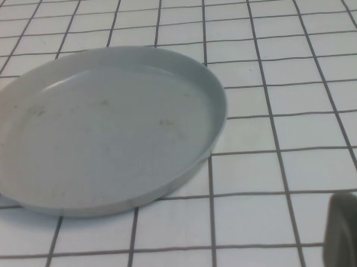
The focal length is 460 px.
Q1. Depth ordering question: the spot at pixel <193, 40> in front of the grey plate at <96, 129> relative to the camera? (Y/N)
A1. N

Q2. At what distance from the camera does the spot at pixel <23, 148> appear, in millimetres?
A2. The camera is 330 mm from the spot at pixel <23, 148>.

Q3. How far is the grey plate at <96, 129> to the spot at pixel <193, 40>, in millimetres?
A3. It comes to 144 mm.

